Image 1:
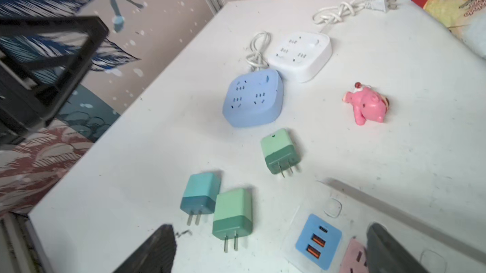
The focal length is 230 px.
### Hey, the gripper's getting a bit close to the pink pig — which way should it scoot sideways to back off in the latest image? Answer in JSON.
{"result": "left"}

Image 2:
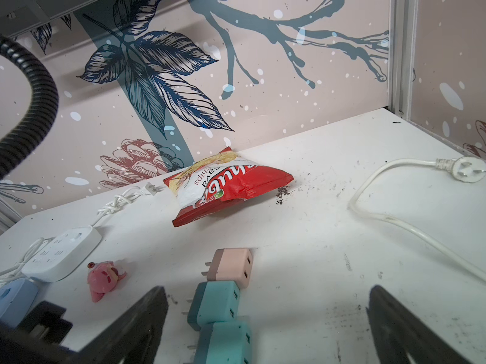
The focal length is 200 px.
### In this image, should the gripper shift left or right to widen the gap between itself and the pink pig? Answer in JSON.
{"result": "right"}

